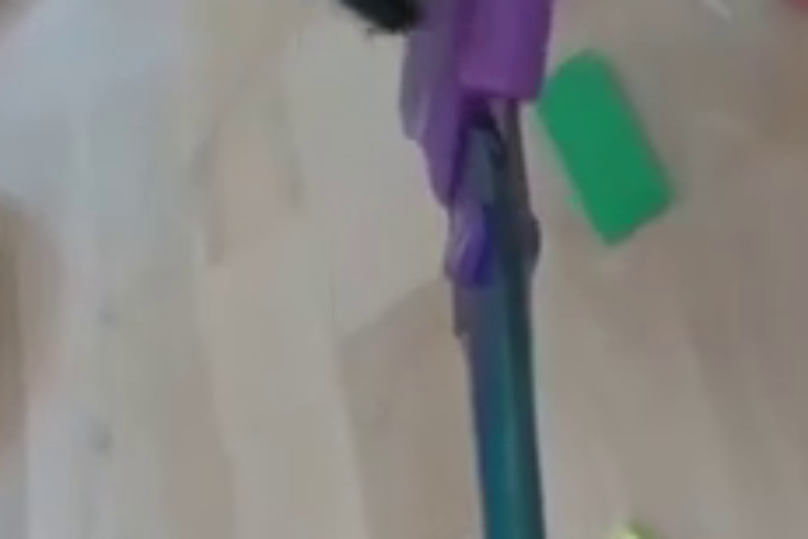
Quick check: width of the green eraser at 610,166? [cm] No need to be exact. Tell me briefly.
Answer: Looks like 2 centimeters.
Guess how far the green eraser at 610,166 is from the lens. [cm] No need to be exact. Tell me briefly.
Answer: Depth: 27 centimeters.
